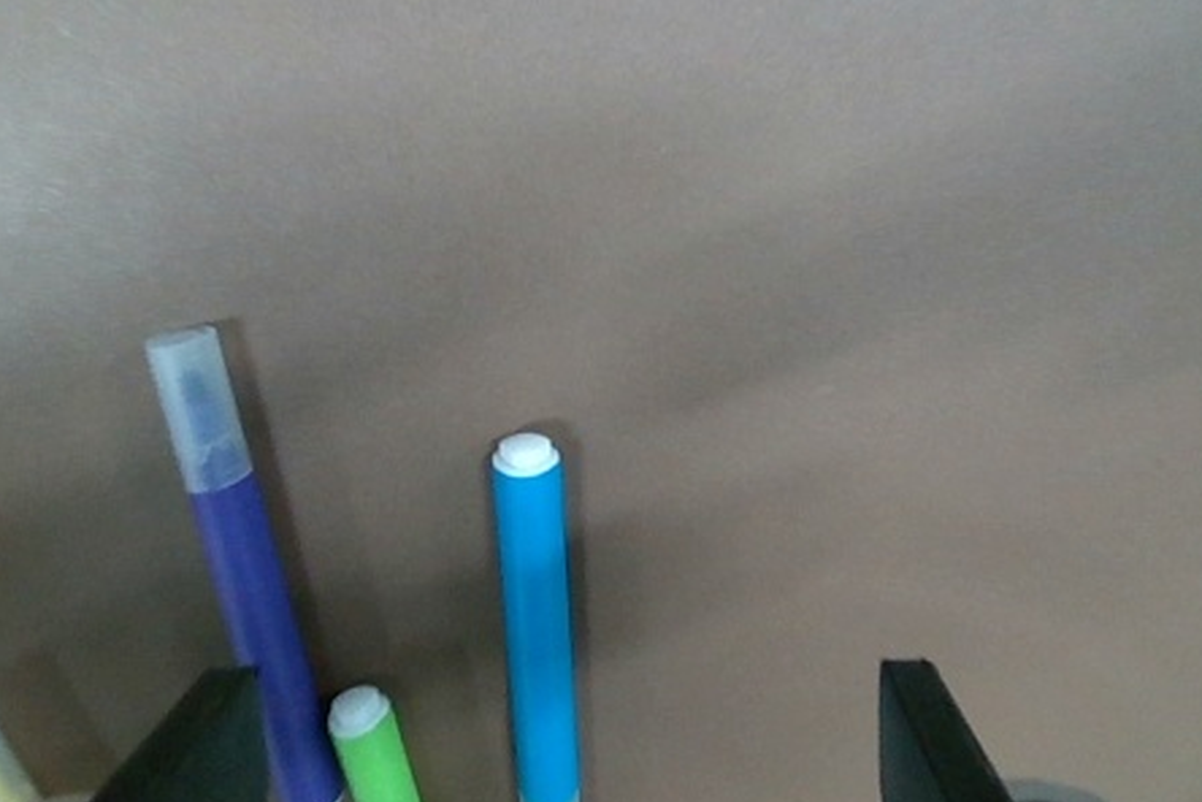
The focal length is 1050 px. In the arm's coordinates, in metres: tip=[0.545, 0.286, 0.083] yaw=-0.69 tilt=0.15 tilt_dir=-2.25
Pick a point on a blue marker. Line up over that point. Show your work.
Blue marker: at (188, 364)
Spot straight below the gripper: (592, 454)
Error right in the image ≈ -0.089 m
Error up in the image ≈ 0.026 m
Image right, in the arm's axes = (cos(yaw), sin(yaw)) = (cos(-0.69), sin(-0.69)) = (0.771, -0.637)
Image up, in the arm's axes = (-sin(yaw), cos(yaw)) = (0.637, 0.771)
Move = error right × image right + error up × image up = -0.089 × (0.771, -0.637) + 0.026 × (0.637, 0.771) = (-0.052, 0.077) m
New position = tip + move = (0.545, 0.286) + (-0.052, 0.077) = (0.493, 0.363) m
Distance to move = √((-0.052)² + 0.077²) = 0.093 m
Already lined up (within 0.02 m)? 0.093 ≥ 0.02, so no
